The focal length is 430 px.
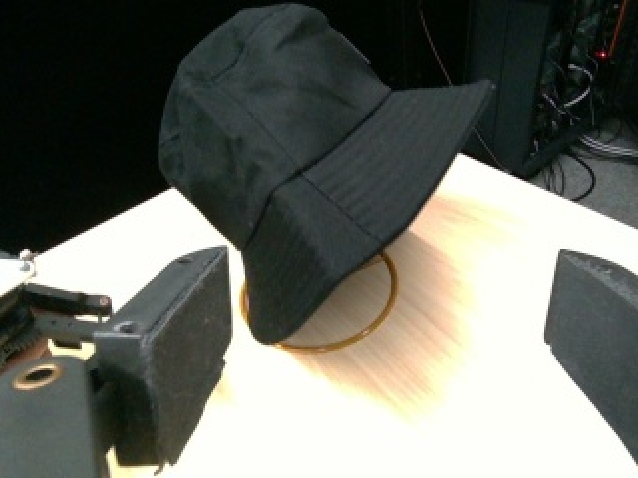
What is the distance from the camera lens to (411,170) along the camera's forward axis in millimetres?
234

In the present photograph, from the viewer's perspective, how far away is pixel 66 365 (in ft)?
0.214

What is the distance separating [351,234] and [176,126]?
147mm

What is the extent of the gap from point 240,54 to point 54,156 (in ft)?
3.330

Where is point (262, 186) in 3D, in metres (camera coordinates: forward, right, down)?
(0.247, -0.032, -0.030)

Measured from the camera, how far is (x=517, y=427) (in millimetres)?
303

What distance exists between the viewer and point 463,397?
327 millimetres

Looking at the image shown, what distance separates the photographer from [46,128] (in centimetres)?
104.4

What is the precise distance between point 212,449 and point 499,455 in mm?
214

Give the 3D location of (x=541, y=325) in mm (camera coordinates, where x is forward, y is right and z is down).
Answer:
(355, 189, 74)

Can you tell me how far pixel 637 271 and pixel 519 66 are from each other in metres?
1.085

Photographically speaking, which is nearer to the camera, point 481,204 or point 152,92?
point 481,204

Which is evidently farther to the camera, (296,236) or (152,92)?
(152,92)

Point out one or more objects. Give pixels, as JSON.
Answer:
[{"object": "thin gold-brown hoop", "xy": [377, 307]}]

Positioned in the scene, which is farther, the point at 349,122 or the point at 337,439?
the point at 337,439

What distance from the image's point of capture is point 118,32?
104.5 cm

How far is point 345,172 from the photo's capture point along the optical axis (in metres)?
0.241

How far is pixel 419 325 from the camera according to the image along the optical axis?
1.247ft
